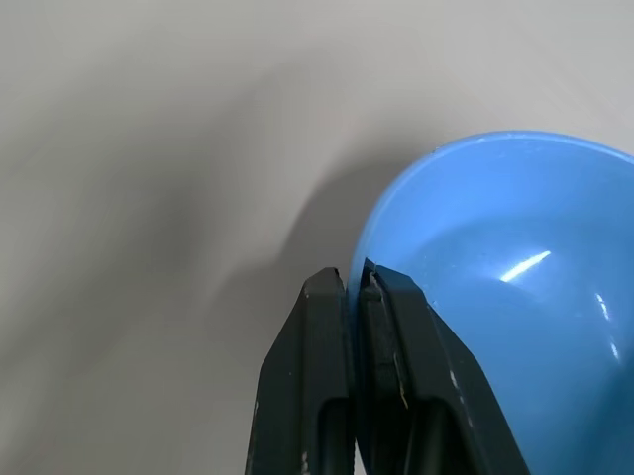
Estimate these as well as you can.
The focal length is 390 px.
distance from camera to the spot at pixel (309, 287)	8.1 centimeters
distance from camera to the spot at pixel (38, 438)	9.4 centimeters
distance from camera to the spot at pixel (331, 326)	6.9 centimeters
